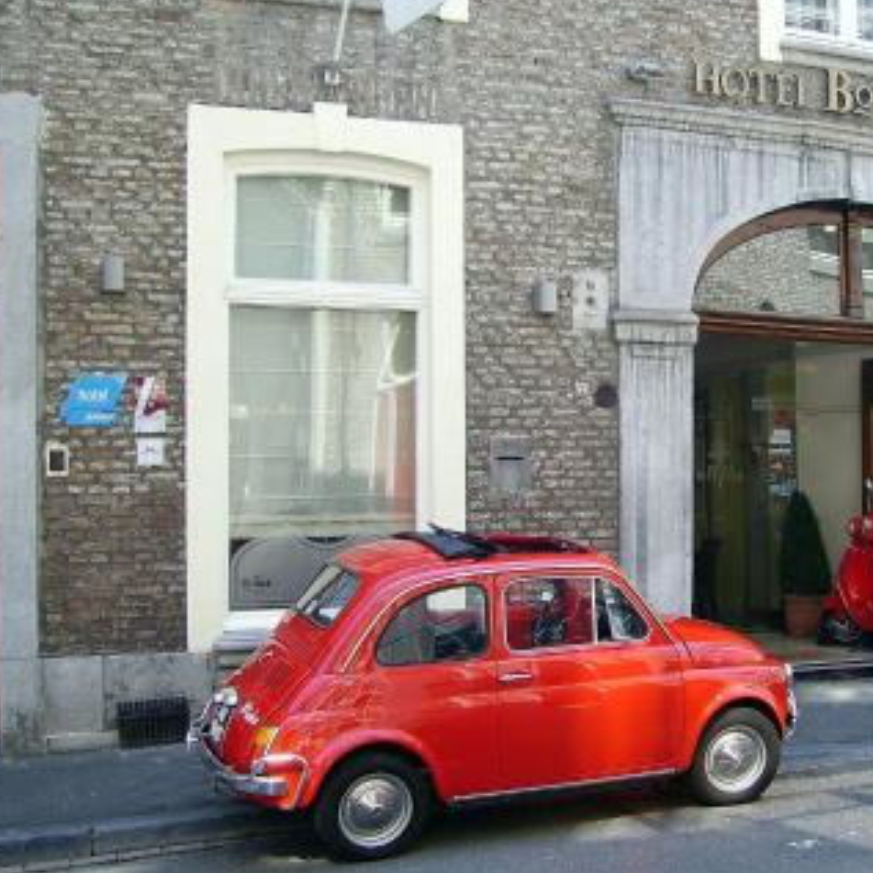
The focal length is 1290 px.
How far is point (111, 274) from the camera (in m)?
8.828
